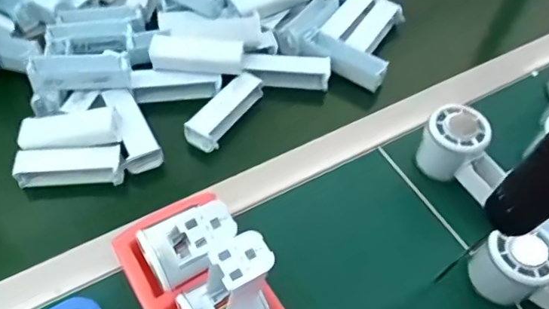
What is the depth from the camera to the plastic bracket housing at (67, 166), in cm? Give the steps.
Edges: (11, 171), (123, 165)
Actual span across the view ~ 11.1 cm
Span in the image = sqrt((123 - 11)**2 + (171 - 165)**2) = 112 px
Focal length ~ 500 px
Distance from the camera = focal length * actual span / span in the image = 500 * 11.1 / 112 = 49.6 cm
